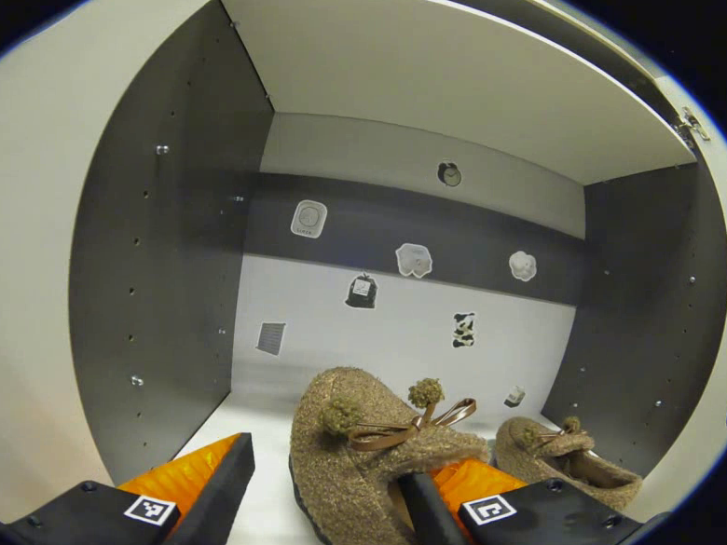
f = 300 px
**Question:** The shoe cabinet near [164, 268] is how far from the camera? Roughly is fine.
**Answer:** 18 cm

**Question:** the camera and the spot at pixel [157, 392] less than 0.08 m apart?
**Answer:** no

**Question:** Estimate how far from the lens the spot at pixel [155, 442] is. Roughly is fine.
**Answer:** 16 cm

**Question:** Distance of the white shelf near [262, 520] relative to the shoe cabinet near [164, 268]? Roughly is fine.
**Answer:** 24 cm

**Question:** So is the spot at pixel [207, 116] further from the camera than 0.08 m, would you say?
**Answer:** yes

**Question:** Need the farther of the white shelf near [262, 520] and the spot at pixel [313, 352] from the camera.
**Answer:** the spot at pixel [313, 352]

